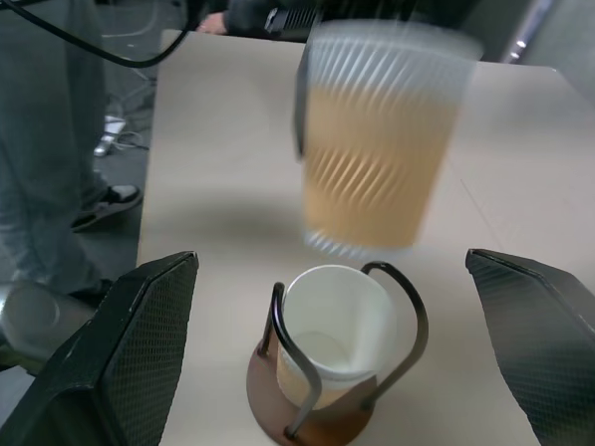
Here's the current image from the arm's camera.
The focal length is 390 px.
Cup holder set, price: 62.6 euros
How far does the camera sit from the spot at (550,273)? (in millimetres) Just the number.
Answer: 77
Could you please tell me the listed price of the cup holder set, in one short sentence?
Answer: The cup holder set is priced at 62.6 euros.
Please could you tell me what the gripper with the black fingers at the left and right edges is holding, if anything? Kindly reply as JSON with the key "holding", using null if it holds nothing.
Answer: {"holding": null}
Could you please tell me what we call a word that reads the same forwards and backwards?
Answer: A palindrome
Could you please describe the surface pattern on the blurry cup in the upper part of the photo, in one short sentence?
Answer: It has a pattern of repeated ridges or ribs around its sides.
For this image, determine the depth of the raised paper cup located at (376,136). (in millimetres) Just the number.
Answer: 150
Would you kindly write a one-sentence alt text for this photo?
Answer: A blurred, ribbed cup appears above a pale table where a white cup sits in a brown-based holder, between two black gripper fingers.
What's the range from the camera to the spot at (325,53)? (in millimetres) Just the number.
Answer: 147
